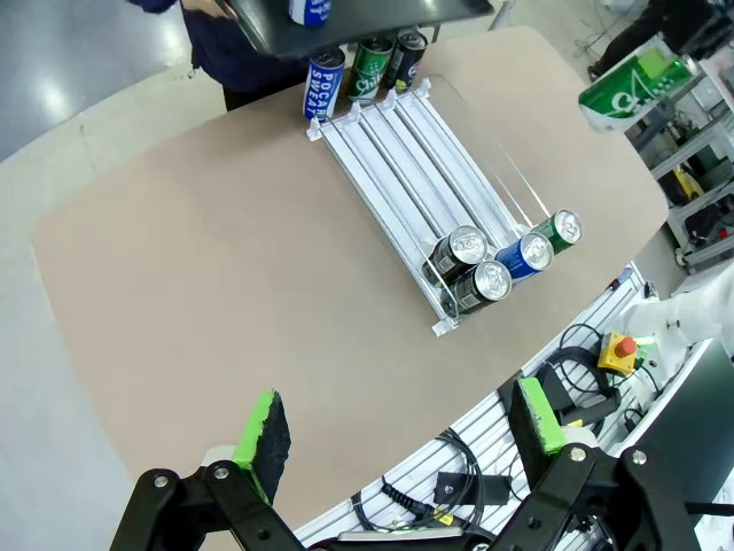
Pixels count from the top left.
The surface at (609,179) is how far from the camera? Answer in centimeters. 77.0
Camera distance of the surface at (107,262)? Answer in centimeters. 52.0
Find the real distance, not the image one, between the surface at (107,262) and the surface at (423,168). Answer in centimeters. 51.3
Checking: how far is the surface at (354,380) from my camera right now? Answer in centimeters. 55.6
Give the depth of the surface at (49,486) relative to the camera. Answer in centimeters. 103.8
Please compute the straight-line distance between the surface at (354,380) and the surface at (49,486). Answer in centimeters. 135.5
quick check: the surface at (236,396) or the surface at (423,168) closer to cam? surface at (236,396)
